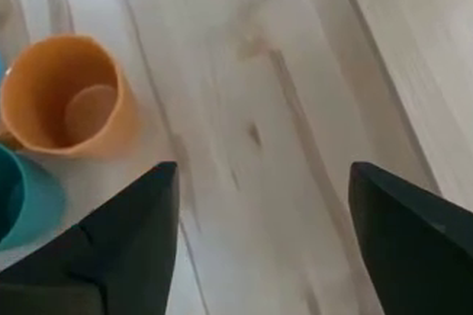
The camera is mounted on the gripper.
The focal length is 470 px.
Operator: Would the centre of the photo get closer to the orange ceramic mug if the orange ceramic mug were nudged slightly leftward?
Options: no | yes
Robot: no
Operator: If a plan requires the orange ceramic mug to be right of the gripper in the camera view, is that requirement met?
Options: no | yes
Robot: no
